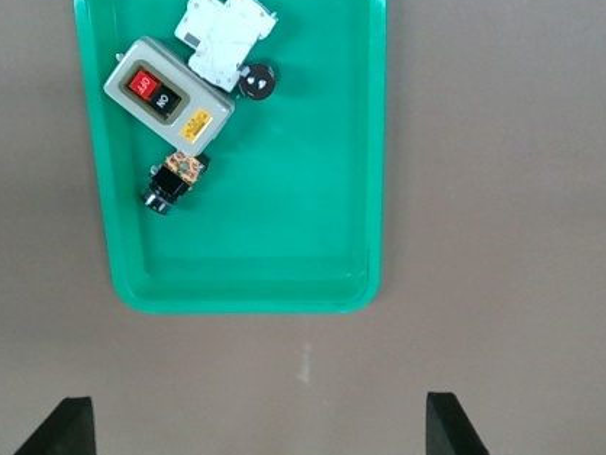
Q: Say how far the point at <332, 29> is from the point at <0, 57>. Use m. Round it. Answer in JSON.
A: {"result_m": 0.31}
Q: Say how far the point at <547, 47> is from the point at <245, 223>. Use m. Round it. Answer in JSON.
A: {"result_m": 0.32}
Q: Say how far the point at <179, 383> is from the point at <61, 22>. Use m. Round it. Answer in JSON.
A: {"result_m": 0.40}
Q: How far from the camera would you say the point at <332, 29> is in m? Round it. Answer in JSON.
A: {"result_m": 0.49}
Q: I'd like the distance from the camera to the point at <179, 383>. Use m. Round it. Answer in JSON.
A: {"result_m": 0.64}
